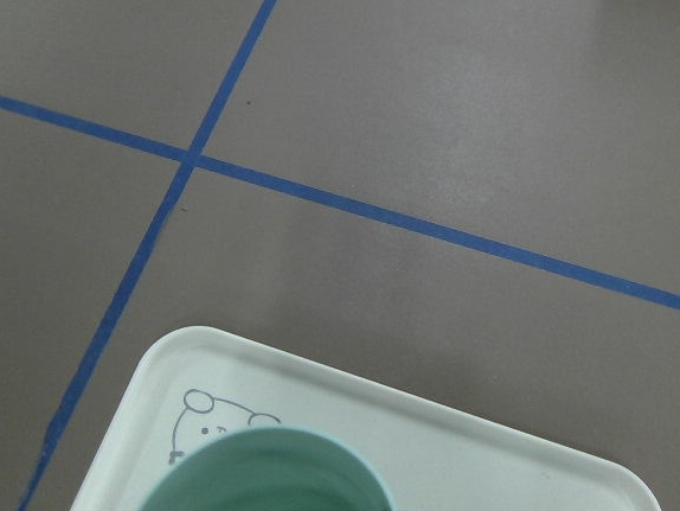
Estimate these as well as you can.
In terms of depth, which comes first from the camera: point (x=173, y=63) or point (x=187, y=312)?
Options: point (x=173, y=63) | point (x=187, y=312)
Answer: point (x=187, y=312)
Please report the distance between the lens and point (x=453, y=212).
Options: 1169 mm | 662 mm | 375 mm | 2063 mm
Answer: 375 mm
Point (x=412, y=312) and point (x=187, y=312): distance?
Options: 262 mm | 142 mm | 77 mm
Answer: 142 mm
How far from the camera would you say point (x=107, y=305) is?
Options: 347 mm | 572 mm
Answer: 347 mm
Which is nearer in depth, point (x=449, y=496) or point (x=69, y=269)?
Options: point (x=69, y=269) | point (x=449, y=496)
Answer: point (x=449, y=496)
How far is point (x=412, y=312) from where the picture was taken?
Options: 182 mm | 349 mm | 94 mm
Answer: 349 mm
